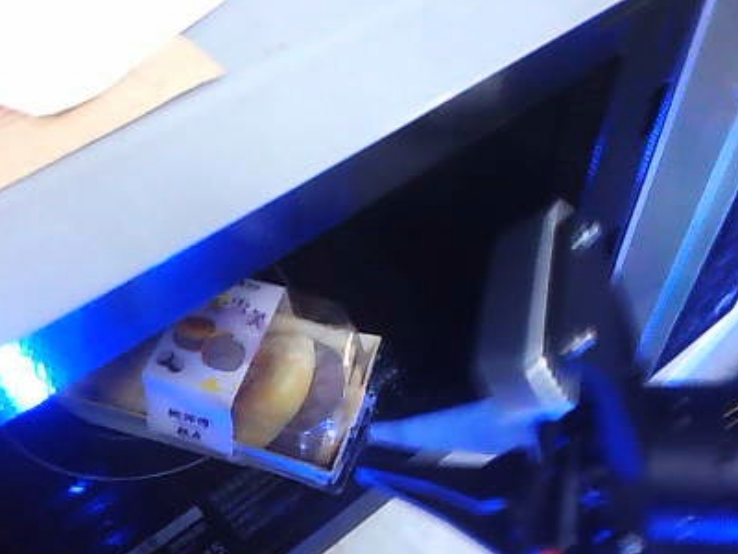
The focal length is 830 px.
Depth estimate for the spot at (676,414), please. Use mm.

286 millimeters

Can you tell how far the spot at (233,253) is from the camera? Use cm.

19.8 centimeters

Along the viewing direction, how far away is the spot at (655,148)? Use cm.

34.8 centimeters

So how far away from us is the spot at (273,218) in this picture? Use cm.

20.0 centimeters

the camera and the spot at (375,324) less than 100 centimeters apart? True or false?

true

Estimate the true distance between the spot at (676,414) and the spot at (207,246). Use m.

0.180 meters

